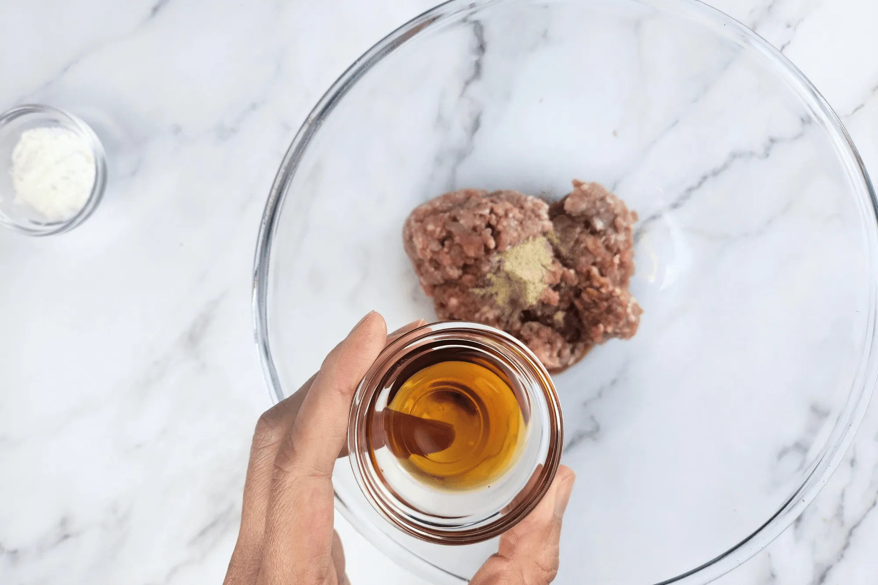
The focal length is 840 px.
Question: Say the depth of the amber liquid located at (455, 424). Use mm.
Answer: 301 mm

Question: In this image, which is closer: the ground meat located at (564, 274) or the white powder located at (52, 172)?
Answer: the ground meat

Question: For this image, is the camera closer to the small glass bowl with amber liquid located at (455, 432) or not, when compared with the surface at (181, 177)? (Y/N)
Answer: Y

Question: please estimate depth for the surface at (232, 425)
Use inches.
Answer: 15.6 in

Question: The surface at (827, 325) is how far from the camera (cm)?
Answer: 33.4 cm

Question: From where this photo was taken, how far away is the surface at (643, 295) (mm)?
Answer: 360 mm

